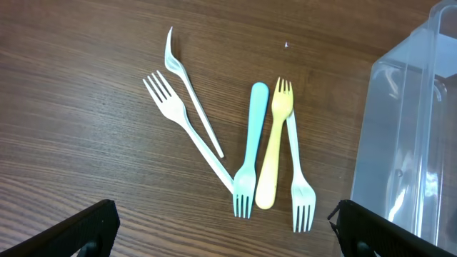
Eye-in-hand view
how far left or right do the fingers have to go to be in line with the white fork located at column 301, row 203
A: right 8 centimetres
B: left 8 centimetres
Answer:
A: right 8 centimetres
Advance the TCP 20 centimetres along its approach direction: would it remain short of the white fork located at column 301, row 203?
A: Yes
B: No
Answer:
B: No
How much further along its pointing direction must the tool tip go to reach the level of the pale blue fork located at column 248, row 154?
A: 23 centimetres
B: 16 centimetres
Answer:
B: 16 centimetres
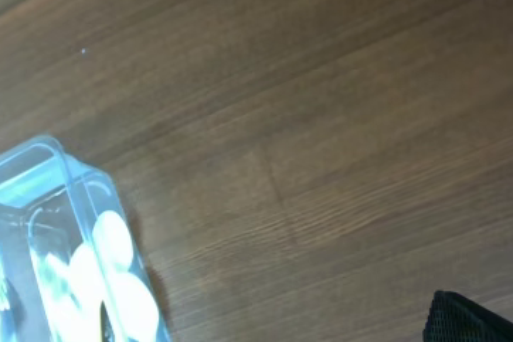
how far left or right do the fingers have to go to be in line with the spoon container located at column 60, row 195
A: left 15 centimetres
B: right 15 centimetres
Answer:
A: left 15 centimetres
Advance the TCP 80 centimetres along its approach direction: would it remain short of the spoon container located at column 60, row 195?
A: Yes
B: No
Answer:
B: No
